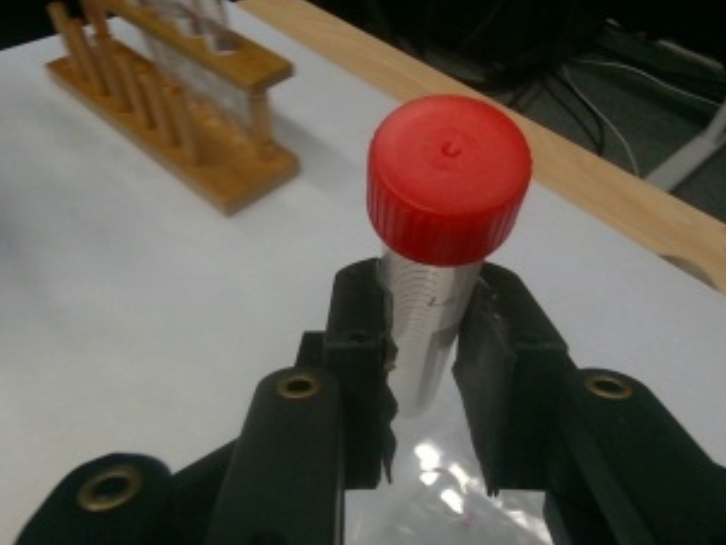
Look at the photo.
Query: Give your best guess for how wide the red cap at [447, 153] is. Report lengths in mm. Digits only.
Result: 18
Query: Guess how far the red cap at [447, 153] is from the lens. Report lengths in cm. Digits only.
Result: 6.1
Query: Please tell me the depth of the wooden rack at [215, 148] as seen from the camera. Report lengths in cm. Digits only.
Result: 37.4
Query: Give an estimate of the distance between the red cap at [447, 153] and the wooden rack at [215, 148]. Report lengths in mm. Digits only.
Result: 343
